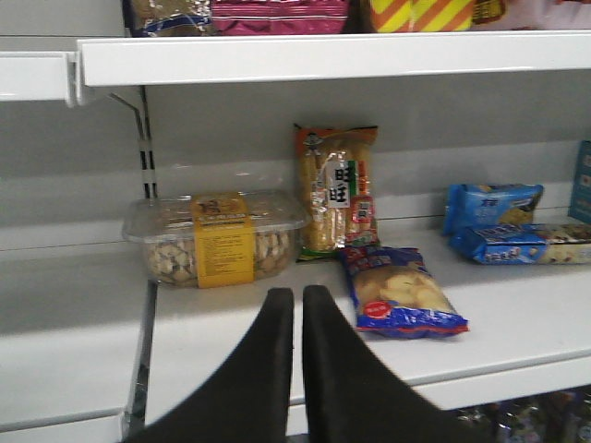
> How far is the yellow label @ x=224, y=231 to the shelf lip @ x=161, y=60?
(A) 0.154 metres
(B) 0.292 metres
B
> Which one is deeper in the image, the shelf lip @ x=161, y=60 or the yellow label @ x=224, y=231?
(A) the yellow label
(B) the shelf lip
A
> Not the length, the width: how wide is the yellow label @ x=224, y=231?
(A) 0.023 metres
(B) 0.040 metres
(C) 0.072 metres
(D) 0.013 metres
C
